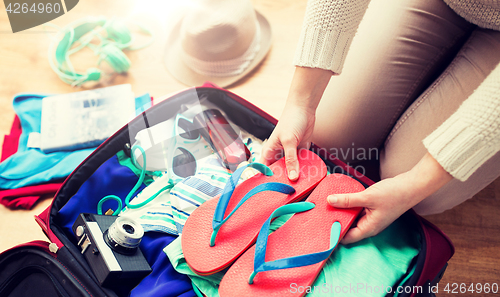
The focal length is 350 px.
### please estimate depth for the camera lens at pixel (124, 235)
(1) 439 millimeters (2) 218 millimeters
1

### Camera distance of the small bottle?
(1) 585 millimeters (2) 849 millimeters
1

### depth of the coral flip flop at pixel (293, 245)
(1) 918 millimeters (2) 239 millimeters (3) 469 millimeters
3

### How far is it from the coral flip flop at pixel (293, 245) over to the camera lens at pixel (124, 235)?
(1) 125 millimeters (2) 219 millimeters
2

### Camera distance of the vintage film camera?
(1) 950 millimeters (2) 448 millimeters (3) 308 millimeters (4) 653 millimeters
2

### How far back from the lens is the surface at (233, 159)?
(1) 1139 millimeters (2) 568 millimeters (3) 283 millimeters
2

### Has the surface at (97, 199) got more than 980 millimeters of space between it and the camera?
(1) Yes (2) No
2

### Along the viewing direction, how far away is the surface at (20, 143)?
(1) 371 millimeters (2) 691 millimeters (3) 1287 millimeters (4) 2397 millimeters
2

